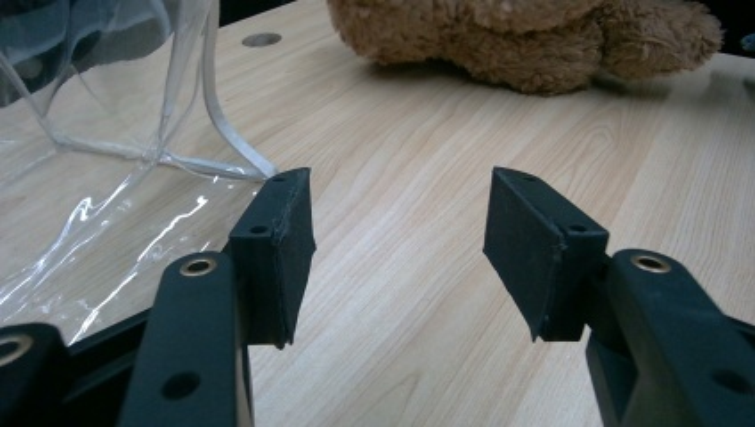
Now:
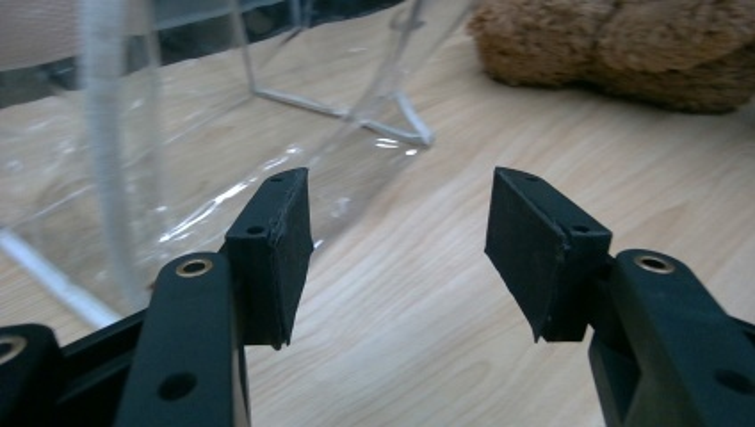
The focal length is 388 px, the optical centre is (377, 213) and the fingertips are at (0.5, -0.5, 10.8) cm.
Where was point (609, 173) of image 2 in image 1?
[473, 178]
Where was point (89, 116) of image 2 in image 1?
out of view
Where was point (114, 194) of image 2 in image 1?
out of view
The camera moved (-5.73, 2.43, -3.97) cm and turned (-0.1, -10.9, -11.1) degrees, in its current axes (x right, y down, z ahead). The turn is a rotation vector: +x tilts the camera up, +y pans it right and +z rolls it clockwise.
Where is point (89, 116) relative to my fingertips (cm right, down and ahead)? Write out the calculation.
In image 1: out of view, so can't triangulate
Estimated depth ≈ 12.0 cm
Right of the camera = (x − centre x) × depth ÷ focal length = (89 − 377) × 12.0 ÷ 388 = -8.9 cm
Down from the camera = (y − centre y) × depth ÷ focal length = (116 − 213) × 12.0 ÷ 388 = -3.0 cm
Offset = (right, down, depth) − fingertips = (-8.9, -3.0, 12.0) − (0.5, -0.5, 10.8) = (-9.4, -2.5, 1.2) cm
Between the fingers? no
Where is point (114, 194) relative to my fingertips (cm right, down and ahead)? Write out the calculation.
In image 1: out of view, so can't triangulate
Estimated depth ≈ 13.4 cm
Right of the camera = (x − centre x) × depth ÷ focal length = (114 − 377) × 13.4 ÷ 388 = -9.1 cm
Down from the camera = (y − centre y) × depth ÷ focal length = (194 − 213) × 13.4 ÷ 388 = -0.7 cm
Offset = (right, down, depth) − fingertips = (-9.1, -0.7, 13.4) − (0.5, -0.5, 10.8) = (-9.6, -0.2, 2.6) cm
Between the fingers? no
